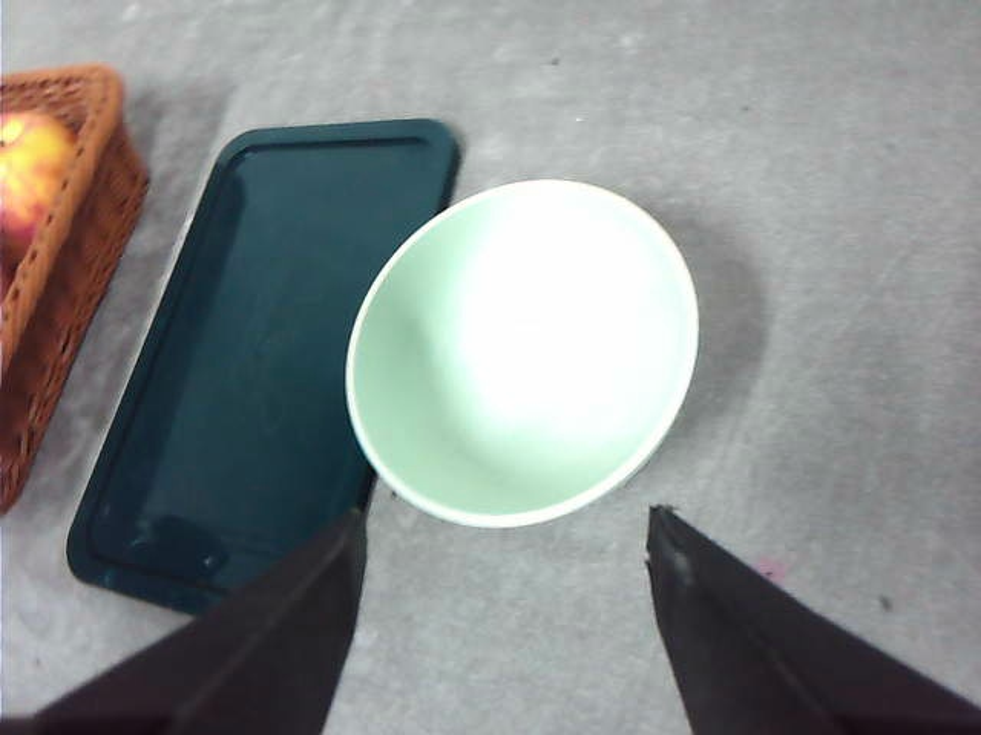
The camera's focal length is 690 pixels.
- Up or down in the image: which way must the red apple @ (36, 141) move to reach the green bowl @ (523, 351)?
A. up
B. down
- B
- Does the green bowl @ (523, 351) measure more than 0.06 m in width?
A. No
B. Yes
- B
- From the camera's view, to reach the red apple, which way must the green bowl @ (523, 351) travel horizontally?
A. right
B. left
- B
